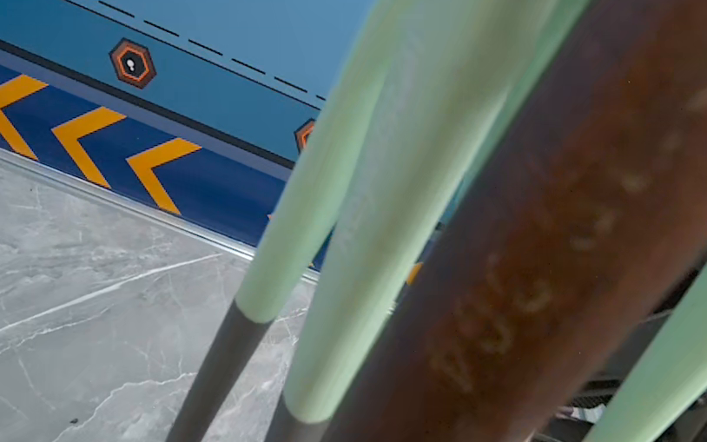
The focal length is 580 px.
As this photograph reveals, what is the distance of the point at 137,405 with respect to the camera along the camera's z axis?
0.442 m

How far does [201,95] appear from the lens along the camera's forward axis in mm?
625

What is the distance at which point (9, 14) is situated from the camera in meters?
0.610

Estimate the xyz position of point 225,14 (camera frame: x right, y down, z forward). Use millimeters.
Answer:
(-121, -183, 579)

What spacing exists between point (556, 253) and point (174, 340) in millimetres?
492

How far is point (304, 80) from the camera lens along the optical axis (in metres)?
0.600

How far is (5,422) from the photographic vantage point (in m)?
0.398

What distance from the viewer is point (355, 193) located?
0.093 meters

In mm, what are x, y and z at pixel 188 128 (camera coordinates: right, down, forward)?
(-175, -91, 645)

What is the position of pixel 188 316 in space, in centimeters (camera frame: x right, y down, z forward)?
(-14.7, 8.2, 52.8)

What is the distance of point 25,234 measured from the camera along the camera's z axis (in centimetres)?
53.6

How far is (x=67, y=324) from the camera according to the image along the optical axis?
0.476 m

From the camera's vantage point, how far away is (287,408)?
0.118m
